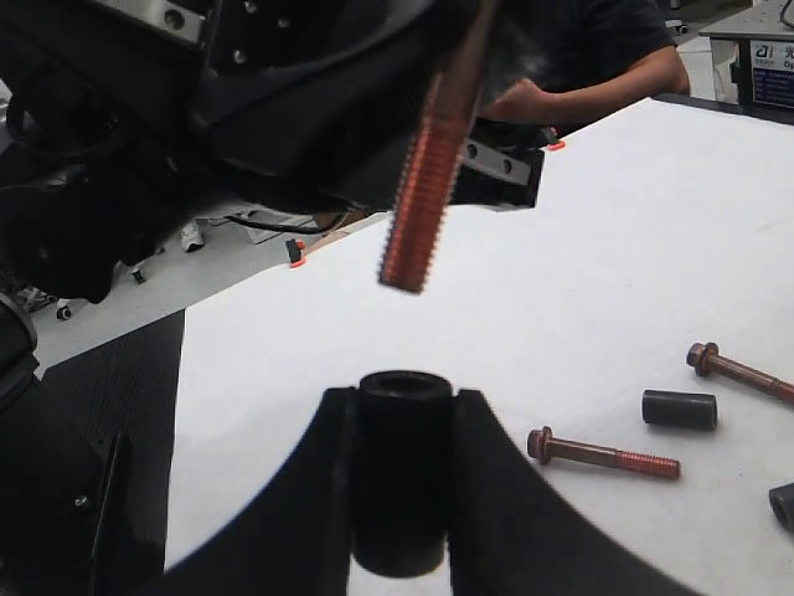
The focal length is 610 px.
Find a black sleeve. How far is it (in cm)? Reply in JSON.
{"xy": [624, 30], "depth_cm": 99.0}
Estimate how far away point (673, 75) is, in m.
0.919
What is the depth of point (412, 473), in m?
0.104
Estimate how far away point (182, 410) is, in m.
0.485
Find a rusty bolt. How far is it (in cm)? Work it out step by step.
Location: (544, 447)
Edges: (527, 443), (677, 460)
Span in pixels = sqrt((677 - 527)**2 + (460 - 443)**2) = 151 px
Real span ~ 7.3 cm
Distance = focal length * real span / span in pixels = 610 * 7.3 / 151 = 29.5 cm
